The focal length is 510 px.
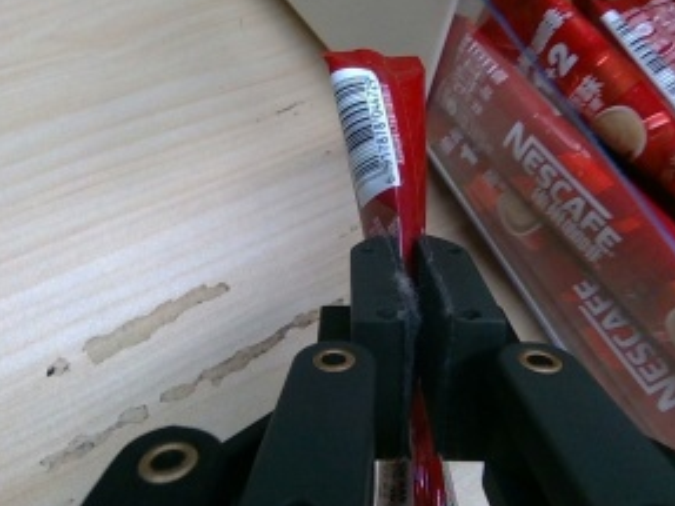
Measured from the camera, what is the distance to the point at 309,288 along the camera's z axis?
167 millimetres

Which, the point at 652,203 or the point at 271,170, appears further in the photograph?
the point at 271,170

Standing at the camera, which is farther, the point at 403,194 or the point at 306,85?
the point at 306,85

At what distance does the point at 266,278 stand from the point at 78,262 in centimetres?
6.0

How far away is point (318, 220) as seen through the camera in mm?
179

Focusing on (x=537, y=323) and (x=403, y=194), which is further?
(x=537, y=323)

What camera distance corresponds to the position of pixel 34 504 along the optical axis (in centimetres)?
13.5

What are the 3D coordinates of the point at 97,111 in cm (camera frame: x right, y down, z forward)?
(-9.0, -5.3, 19.4)

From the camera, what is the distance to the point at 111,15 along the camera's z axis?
21.8 centimetres

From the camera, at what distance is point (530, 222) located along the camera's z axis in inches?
5.43

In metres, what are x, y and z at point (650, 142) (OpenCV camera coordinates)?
(0.070, -0.025, 0.111)

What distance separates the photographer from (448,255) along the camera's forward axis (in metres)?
0.09

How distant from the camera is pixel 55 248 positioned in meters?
0.17

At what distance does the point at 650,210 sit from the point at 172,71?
0.18m

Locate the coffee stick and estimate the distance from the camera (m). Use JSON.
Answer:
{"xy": [379, 140], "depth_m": 0.101}

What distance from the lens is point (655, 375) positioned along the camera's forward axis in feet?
0.41

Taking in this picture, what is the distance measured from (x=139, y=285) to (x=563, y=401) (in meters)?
0.14

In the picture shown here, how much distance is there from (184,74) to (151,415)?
131mm
